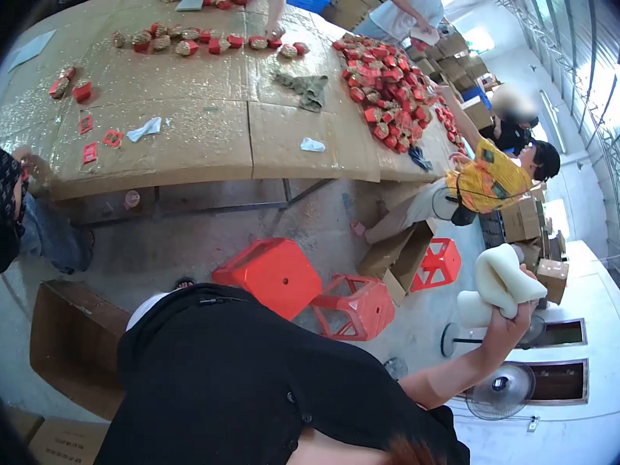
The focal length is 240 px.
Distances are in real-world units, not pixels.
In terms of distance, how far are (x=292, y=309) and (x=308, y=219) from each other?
723mm

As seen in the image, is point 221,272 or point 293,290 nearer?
point 293,290

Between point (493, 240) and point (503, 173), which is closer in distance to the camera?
point (503, 173)

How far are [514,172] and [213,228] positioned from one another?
1.630 meters

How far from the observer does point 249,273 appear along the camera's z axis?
3.072 ft

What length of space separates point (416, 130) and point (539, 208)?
3.550 meters

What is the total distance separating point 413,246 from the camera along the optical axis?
6.366ft

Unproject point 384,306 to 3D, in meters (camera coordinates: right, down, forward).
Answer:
(0.409, 0.410, 1.224)

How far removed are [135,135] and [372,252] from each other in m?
1.618

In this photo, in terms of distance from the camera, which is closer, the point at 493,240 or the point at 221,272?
the point at 221,272

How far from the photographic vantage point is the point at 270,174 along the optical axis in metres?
0.743

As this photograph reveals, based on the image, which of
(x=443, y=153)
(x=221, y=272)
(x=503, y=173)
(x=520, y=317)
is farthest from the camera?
(x=443, y=153)

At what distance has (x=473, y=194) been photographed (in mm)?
1020

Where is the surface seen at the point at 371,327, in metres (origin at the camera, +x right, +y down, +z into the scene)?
(0.318, 0.498, 1.145)

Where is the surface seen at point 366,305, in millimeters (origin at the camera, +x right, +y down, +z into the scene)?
(283, 369, 1154)

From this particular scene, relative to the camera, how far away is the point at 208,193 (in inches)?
49.91

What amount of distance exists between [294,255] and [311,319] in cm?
58.5

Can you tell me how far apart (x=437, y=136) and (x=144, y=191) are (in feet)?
6.597

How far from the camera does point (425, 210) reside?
4.109 feet

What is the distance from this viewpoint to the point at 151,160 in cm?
54.3

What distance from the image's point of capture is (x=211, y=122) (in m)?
0.646

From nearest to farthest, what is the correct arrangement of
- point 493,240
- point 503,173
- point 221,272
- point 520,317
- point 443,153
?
point 520,317
point 503,173
point 221,272
point 443,153
point 493,240

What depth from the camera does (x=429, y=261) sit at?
2041 millimetres
